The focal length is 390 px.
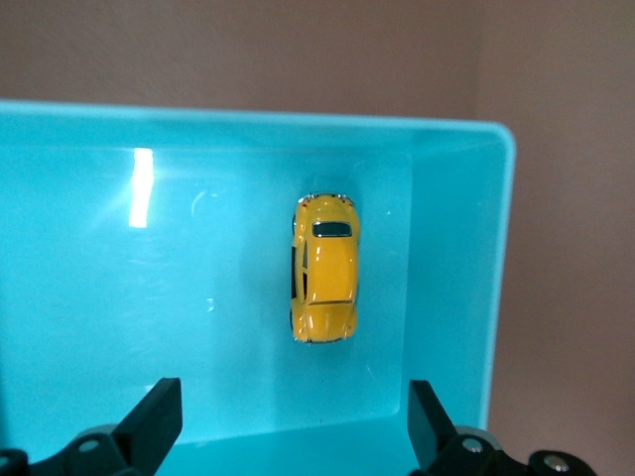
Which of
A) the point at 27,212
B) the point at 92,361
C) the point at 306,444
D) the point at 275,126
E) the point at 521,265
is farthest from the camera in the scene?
the point at 521,265

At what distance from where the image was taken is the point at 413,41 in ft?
0.855

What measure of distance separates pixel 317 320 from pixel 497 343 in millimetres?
172

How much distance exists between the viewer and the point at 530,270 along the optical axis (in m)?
0.310

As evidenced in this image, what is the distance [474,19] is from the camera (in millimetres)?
266

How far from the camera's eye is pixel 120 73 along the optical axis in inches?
9.00

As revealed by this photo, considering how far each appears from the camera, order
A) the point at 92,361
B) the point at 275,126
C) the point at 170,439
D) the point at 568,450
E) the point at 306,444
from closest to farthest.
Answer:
1. the point at 170,439
2. the point at 275,126
3. the point at 92,361
4. the point at 306,444
5. the point at 568,450

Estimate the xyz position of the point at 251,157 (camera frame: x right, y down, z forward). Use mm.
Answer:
(-44, -55, 246)

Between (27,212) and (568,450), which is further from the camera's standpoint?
(568,450)

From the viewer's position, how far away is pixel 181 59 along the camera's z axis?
234 mm

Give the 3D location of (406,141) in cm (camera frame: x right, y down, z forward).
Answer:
(5.2, -6.1, 23.1)

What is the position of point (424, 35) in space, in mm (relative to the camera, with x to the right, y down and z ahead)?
(71, -142, 261)

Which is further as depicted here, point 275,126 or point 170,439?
point 275,126

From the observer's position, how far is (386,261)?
0.280 meters

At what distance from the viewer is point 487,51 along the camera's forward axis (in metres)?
0.272

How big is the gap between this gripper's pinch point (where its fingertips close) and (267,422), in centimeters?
14.3

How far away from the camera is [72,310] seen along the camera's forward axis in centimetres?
24.4

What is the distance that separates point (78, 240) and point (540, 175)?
1.082 feet

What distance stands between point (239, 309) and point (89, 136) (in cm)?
13.9

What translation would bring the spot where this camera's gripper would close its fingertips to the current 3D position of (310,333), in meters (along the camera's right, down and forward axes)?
(0.004, -0.006, 0.074)

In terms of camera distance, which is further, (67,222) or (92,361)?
(92,361)

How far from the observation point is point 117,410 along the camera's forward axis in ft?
0.854

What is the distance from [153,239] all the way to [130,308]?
4.9cm

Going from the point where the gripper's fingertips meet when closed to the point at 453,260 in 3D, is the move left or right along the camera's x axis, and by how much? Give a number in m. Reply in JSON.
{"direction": "right", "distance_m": 0.094}

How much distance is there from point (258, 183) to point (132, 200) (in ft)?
0.256

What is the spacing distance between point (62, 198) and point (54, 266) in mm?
43

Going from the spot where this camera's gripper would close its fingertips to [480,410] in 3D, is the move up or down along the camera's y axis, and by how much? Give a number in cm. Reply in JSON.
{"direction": "down", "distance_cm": 3.8}
